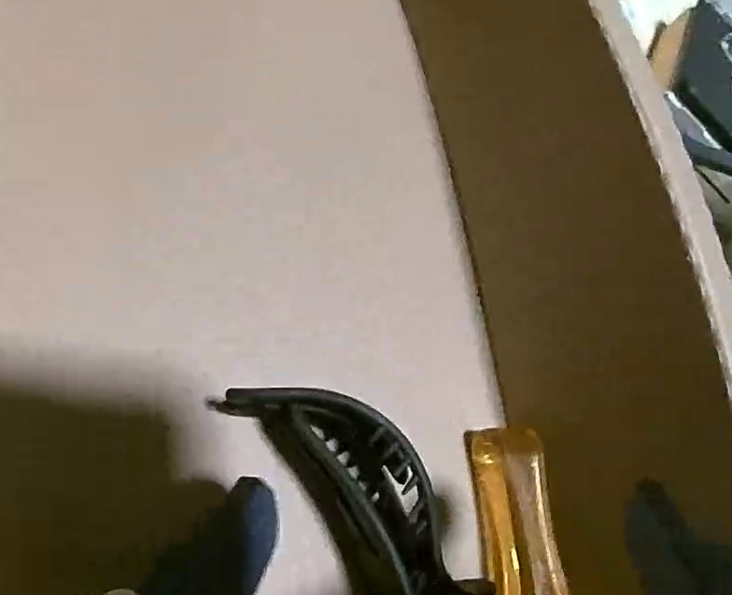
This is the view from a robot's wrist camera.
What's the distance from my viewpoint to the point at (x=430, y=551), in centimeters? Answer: 14.7 centimeters
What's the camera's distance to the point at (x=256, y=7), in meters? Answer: 0.211 meters
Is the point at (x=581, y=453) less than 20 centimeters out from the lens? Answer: yes
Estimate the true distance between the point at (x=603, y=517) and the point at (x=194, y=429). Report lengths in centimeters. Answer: 11.7 centimeters
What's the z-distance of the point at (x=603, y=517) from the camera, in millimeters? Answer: 142 millimeters
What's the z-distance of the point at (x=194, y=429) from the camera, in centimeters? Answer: 15.4 centimeters
